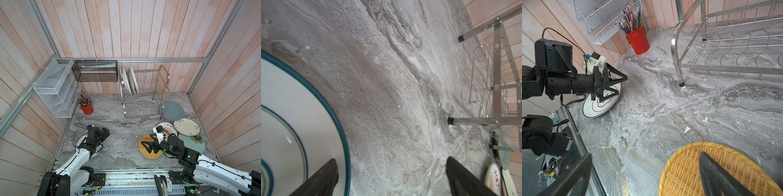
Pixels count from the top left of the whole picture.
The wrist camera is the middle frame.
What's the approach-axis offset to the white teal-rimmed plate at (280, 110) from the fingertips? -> Approximately 1.8 cm.
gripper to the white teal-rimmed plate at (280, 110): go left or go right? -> Left.
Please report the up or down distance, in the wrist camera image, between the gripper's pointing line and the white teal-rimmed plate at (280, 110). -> 4.1 cm up.
